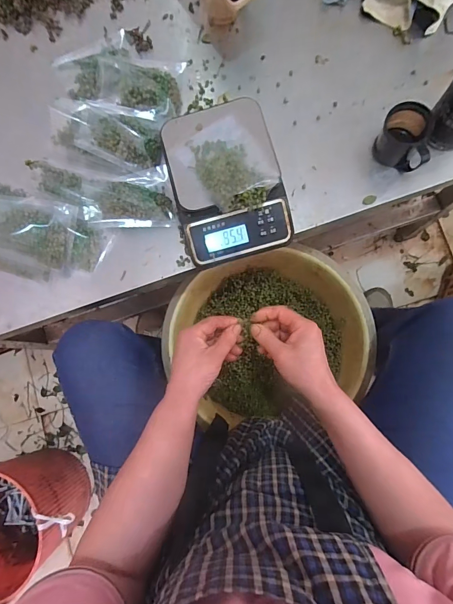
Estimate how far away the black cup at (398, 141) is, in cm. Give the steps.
Opposite edges: (403, 102), (403, 172)
Real size ≈ 9.9 cm
Size in pixels = 172 - 102 = 70 px
Focal length ≈ 340 px
Distance = focal length · real size / size in pixels = 340 · 9.9 / 70 = 48.1 cm
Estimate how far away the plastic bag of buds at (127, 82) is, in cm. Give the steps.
Opposite edges: (54, 67), (180, 88)
Real size ≈ 19.8 cm
Size in pixels = √((180 - 54)² + (88 - 67)²) = 128 px
Distance = focal length · real size / size in pixels = 340 · 19.8 / 128 = 52.6 cm
